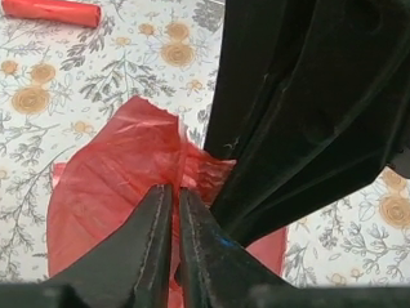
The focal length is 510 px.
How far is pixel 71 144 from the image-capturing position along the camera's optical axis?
51.7 centimetres

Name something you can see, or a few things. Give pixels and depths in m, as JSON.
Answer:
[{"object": "red stick", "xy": [50, 8], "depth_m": 0.596}]

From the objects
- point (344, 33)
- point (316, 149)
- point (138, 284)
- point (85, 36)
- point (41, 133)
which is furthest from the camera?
point (85, 36)

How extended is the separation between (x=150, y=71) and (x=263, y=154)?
0.467m

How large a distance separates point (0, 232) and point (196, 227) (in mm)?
393

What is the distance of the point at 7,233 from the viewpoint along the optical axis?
0.453 m

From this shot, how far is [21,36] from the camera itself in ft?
1.940

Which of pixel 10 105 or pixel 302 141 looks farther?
pixel 10 105

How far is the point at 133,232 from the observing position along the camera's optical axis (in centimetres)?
10.4

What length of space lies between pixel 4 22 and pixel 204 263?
594 millimetres

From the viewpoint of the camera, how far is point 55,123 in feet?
1.735

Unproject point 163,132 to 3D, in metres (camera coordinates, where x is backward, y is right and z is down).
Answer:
(-0.149, -0.012, -0.006)

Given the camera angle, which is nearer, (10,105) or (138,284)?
(138,284)

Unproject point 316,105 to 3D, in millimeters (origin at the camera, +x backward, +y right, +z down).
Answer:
(-125, 27, -12)

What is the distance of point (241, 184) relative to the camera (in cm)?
14.7

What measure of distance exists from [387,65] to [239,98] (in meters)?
0.046

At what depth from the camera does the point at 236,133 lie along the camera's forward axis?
145 mm

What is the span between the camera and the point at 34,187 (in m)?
0.483
